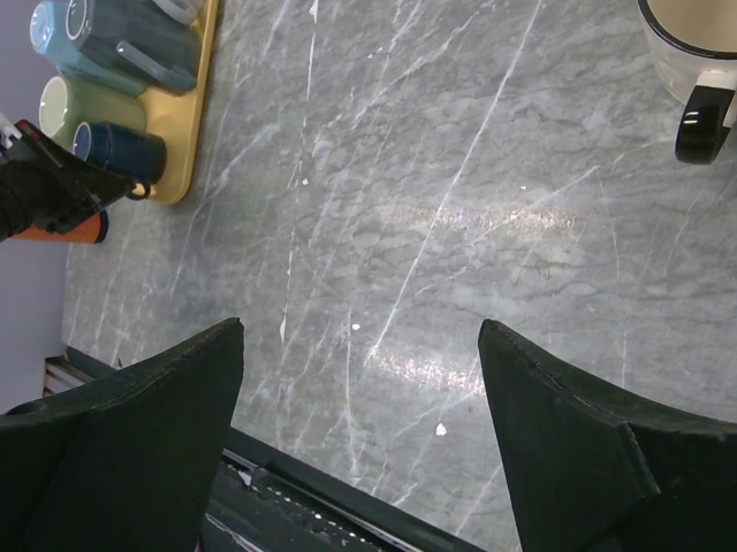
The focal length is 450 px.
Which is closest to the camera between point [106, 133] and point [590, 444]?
Point [590, 444]
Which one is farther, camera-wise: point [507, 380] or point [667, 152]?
Point [667, 152]
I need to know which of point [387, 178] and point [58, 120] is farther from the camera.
Point [58, 120]
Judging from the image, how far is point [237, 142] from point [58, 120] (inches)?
Roughly 9.0 inches
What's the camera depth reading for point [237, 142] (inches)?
Roughly 18.7 inches
